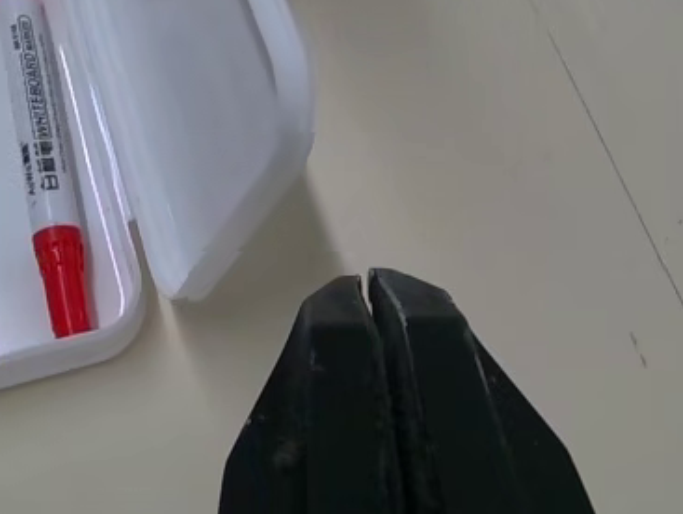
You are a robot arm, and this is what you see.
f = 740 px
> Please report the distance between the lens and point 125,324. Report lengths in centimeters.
20.1 cm
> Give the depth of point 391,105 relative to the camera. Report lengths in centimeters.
26.6 cm
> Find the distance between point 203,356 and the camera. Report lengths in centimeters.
21.2 cm
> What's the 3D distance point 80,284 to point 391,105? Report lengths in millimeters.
127 mm
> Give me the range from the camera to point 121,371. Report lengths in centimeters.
20.4 cm
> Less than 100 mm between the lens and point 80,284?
no
